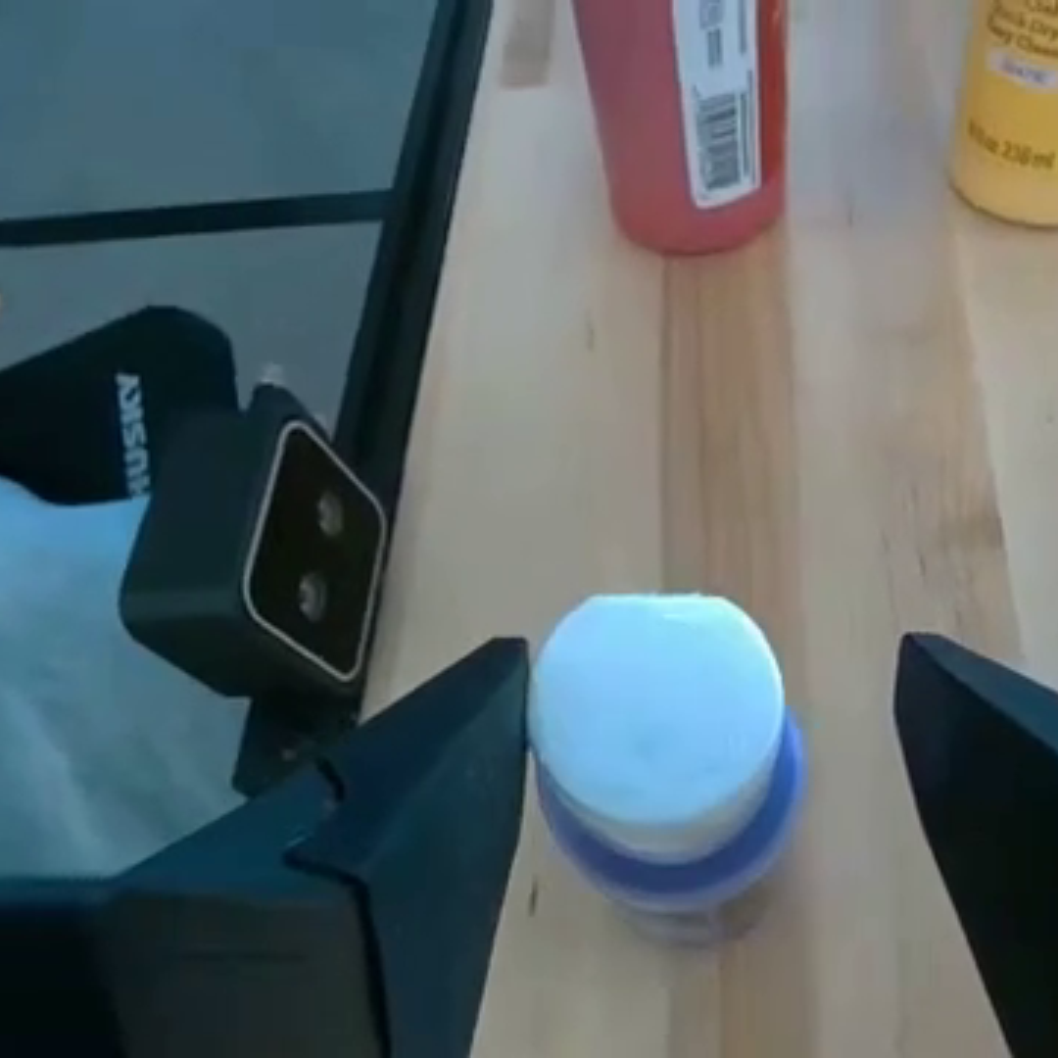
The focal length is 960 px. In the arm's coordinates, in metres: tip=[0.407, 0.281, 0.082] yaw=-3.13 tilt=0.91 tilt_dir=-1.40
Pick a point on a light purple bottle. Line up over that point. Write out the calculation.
Light purple bottle: pixel (665, 762)
Going straight down, the gripper lands at: (739, 679)
Gap right in the picture ≈ -0.006 m
Gap up in the picture ≈ -0.013 m
Picture right, in the arm's axes = (cos(yaw), sin(yaw)) = (cos(-3.13), sin(-3.13)) = (-1.000, -0.012)
Picture up, in the arm's axes = (-sin(yaw), cos(yaw)) = (0.012, -1.000)
Move = gap right · picture right + gap up · picture up = -0.006 · (-1.000, -0.012) + (-0.013) · (0.012, -1.000) = (0.006, 0.013) m
New position = tip + move = (0.407, 0.281) + (0.006, 0.013) = (0.413, 0.294) m
Length of the move = √(0.006² + 0.013²) = 0.014 m
Lined up already (within 0.02 m)? 0.014 < 0.02, so yes
